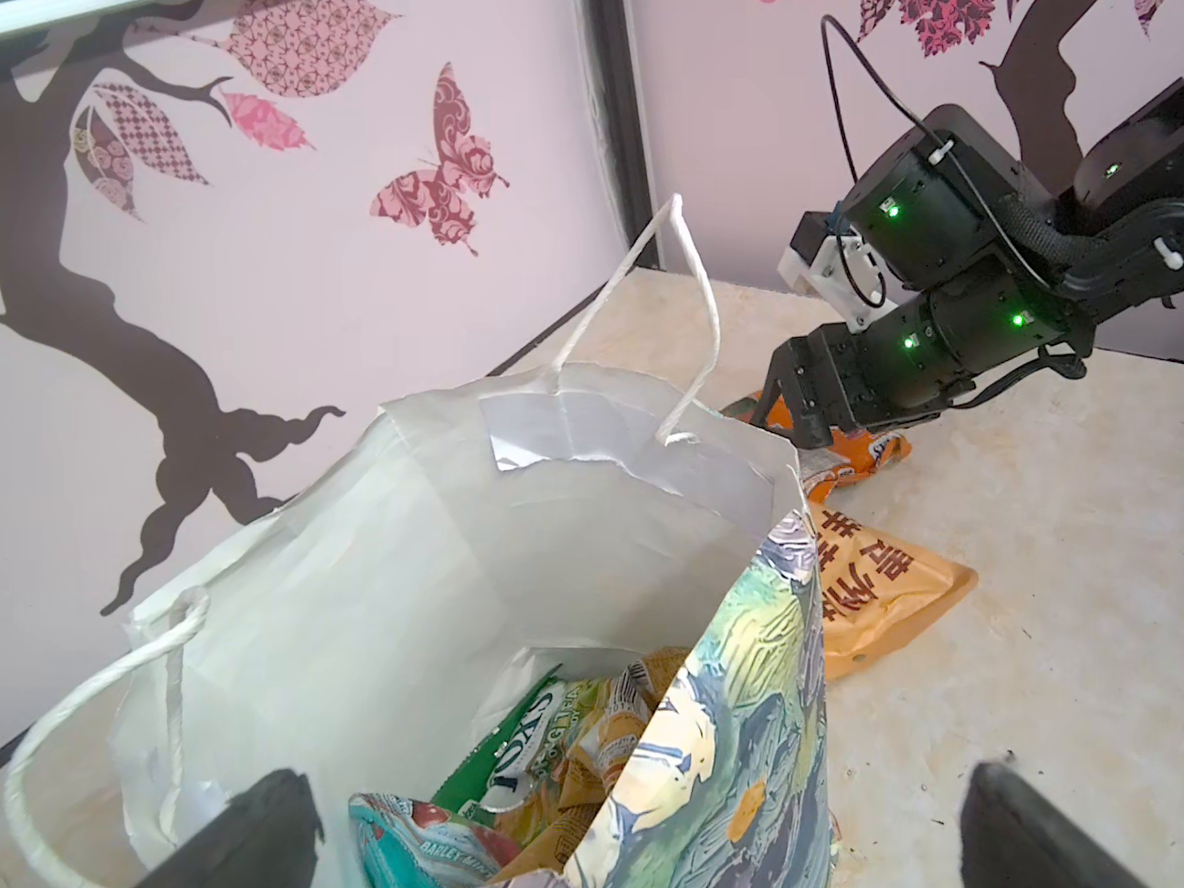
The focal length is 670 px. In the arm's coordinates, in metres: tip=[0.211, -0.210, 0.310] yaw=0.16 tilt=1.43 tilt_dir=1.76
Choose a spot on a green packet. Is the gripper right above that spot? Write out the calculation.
Green packet: at (521, 768)
Where the gripper would land: below the picture
Gap right in the picture: about -0.108 m
Gap up in the picture: about 0.159 m
Picture right, in the arm's axes = (cos(yaw), sin(yaw)) = (cos(0.16), sin(0.16)) = (0.987, 0.159)
Picture up, in the arm's axes = (-sin(yaw), cos(yaw)) = (-0.159, 0.987)
Move = gap right * picture right + gap up * picture up = -0.108 * (0.987, 0.159) + 0.159 * (-0.159, 0.987) = (-0.132, 0.140) m
Goal = tip + move = (0.211, -0.210) + (-0.132, 0.140) = (0.079, -0.070) m
Length of the move = sqrt((-0.132)^2 + 0.140^2) = 0.192 m
Lined up (within 0.02 m)? 0.192 >= 0.02, so no
